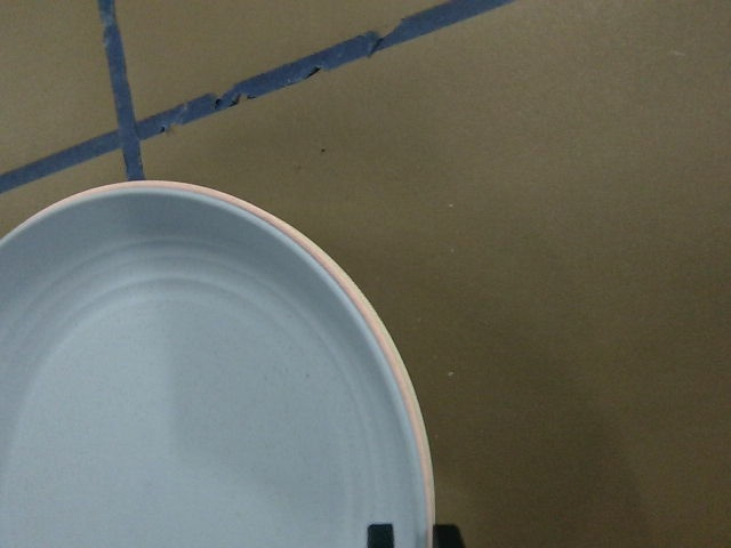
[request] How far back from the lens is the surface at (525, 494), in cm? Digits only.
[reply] 19.0
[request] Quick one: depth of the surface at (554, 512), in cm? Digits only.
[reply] 18.7
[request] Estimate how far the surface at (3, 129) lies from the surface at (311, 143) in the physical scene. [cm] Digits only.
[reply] 17.4
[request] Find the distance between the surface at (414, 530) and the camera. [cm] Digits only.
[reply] 15.8
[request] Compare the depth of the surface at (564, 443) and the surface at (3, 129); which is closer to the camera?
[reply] surface at (564, 443)
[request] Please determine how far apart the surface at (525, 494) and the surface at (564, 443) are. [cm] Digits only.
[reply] 2.3
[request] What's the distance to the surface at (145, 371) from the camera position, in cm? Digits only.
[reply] 20.7
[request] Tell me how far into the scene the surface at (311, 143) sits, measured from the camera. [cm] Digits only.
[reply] 22.4
